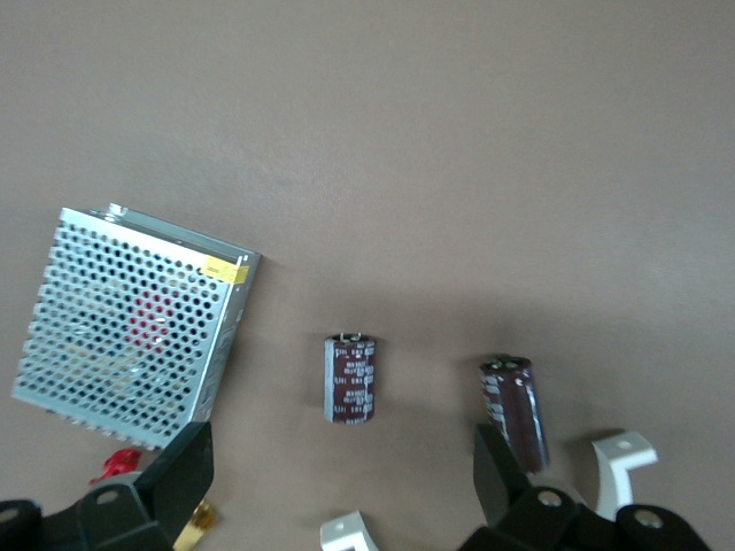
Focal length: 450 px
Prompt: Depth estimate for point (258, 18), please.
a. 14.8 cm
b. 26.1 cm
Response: b

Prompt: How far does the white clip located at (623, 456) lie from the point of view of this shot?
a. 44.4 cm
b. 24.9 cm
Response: b

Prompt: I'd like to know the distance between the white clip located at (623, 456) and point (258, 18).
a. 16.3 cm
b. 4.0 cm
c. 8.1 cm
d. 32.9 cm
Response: d

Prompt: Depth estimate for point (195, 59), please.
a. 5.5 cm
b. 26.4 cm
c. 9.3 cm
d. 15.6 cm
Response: b

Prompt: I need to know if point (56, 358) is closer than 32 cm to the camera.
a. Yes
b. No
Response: a

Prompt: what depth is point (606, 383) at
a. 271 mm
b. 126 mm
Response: a

